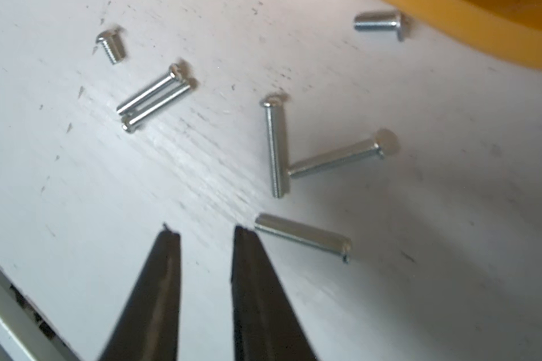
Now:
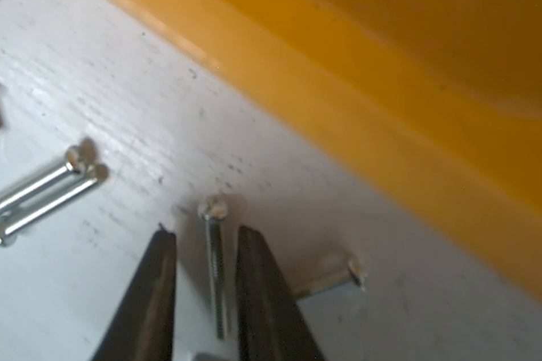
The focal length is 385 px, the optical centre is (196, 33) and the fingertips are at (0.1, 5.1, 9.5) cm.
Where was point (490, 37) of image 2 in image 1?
out of view
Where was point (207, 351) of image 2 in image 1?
[268, 212]
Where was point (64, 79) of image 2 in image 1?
[168, 22]
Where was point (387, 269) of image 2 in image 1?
[402, 145]
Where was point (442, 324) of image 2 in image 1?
[450, 189]
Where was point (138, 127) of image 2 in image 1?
[217, 51]
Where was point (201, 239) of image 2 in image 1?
[262, 123]
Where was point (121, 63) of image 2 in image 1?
[205, 8]
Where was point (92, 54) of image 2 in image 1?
[186, 3]
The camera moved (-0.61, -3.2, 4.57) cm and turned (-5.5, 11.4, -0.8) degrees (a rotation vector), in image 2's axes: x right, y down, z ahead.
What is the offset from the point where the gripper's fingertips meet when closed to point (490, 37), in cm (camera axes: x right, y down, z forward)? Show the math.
Same point in image 1: out of view, so can't triangulate
Estimated depth ≈ 8.9 cm
Right of the camera = (x - centre x) · depth / focal length = (490 - 196) · 8.9 / 385 = 6.8 cm
Down from the camera = (y - centre y) · depth / focal length = (37 - 33) · 8.9 / 385 = 0.1 cm
Offset = (right, down, depth) - fingertips = (6.8, 0.1, 8.9) - (0.1, 5.1, 9.5) = (6.7, -5.0, -0.6) cm
Is that point where the fingertips would close? no
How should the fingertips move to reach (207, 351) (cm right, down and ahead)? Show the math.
Same point in image 1: (268, 212)
Lens distortion: small
With the camera's turn undone = (268, 212) rotated by (5.5, -11.4, 0.8) degrees = (187, 167)
Parallax in y = 167 - 351 = -184 px
Pixels from centre = 167 - 33 = 134 px
Depth = (focal length · move down - pixels from centre · move ahead) / parallax = (385 · (-3.2) - 134 · 4.57) / (-184) = (-1232 - 612.38) / (-184) = -1844.38 / (-184) = 10.0 cm
Right of the camera ≈ 0.3 cm
Down from the camera ≈ 7.7 cm
Offset = (right, down, depth) - fingertips = (0.3, 7.7, 10.0) - (0.1, 5.1, 9.5) = (0.2, 2.6, 0.5) cm
Is that point where the fingertips would close? no
